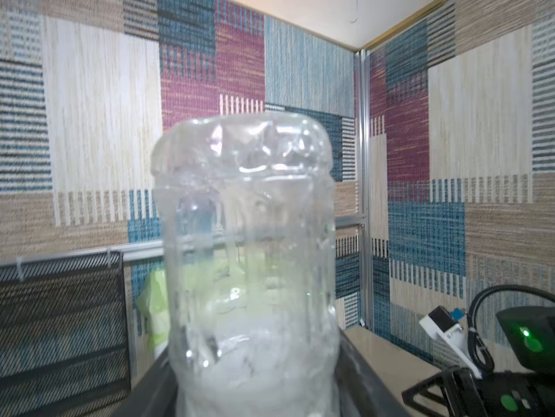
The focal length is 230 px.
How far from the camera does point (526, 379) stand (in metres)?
0.339

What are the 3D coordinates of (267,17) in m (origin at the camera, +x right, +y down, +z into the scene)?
(-0.029, -0.492, 0.627)

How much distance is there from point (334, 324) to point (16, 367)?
630 millimetres

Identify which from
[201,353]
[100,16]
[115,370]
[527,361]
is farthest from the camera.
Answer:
[115,370]

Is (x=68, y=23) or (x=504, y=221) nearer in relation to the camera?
(x=68, y=23)

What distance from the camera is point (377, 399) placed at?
0.064 metres

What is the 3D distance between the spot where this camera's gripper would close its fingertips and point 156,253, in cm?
46.9

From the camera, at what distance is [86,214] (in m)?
0.436

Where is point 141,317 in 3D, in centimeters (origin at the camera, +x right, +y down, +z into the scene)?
(-30.7, 22.8, 50.5)

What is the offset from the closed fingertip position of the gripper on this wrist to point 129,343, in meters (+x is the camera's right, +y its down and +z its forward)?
(-0.311, 0.224, 0.390)

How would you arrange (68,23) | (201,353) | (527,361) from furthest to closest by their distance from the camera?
1. (68,23)
2. (527,361)
3. (201,353)

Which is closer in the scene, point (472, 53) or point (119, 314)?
point (119, 314)

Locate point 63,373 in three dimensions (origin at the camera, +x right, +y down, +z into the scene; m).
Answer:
(-0.423, 0.305, 0.434)

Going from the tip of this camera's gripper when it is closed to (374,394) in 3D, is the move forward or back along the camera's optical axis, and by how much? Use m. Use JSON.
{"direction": "back", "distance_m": 0.030}

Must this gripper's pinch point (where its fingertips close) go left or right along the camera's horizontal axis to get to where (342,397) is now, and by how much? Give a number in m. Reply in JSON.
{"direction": "right", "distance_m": 0.030}

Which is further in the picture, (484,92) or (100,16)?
(484,92)

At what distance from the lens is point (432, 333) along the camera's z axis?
16.00 inches

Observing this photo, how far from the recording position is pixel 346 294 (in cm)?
89.3

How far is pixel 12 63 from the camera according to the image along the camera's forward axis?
357 mm

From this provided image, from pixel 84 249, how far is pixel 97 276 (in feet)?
0.202

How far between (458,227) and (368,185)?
0.292m

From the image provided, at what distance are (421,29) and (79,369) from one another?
3.815 ft

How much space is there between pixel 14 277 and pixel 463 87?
1040 millimetres

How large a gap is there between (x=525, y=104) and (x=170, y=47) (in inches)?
31.17

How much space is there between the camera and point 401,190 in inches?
31.20

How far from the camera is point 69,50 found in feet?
1.303

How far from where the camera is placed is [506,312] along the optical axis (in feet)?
1.170
